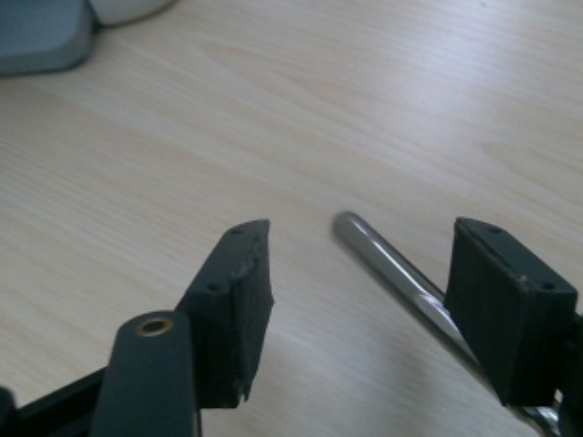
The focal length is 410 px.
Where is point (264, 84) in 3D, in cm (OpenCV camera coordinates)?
(-1.2, -6.5, 20.1)

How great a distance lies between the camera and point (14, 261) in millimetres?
150

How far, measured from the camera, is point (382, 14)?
9.24 inches

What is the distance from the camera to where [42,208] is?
162 mm

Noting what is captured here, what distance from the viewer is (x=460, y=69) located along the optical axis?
0.208 meters

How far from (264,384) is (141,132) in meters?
0.120

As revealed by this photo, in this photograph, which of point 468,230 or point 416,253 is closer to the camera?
point 468,230

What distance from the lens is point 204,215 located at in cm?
16.0

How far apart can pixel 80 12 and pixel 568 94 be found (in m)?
0.243

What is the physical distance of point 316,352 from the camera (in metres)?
0.131

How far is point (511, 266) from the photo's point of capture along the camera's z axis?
0.240 feet

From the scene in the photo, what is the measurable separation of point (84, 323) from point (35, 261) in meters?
0.032

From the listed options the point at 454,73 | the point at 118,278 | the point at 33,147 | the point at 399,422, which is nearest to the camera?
the point at 399,422

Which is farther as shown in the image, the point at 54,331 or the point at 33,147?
the point at 33,147

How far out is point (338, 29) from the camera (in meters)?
0.227

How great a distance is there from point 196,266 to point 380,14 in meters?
0.181

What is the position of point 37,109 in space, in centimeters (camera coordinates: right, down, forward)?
(-11.3, -4.9, 19.2)

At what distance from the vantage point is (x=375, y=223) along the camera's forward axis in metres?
0.157

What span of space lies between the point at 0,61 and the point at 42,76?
0.052 ft

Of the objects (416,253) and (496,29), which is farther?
(496,29)

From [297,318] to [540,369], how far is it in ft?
0.263

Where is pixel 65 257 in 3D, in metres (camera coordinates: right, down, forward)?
(-0.079, 0.014, 0.150)

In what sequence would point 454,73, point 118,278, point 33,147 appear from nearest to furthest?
point 118,278 → point 33,147 → point 454,73
